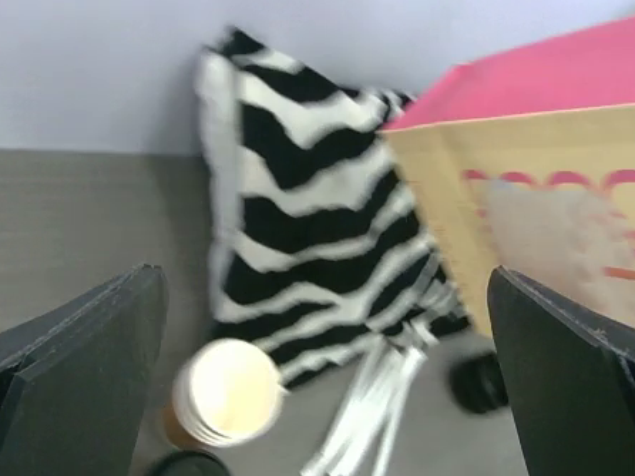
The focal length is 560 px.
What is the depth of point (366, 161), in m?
0.638
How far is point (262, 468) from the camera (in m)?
0.617
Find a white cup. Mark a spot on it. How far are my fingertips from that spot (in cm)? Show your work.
Where the fingertips would meet: pixel (326, 274), depth ≈ 14.9 cm
White cup: pixel (228, 394), depth ≈ 50.0 cm
Ahead = object depth - fingertip depth = 50.0 - 14.9 = 35.1 cm
Right of the fingertips ≈ -9.6 cm
Down from the fingertips ≈ 15.1 cm
Straight-line distance = √(ahead² + right² + down²) = √(35.1² + (-9.6)² + 15.1²) = 39.4 cm
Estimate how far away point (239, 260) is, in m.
0.599
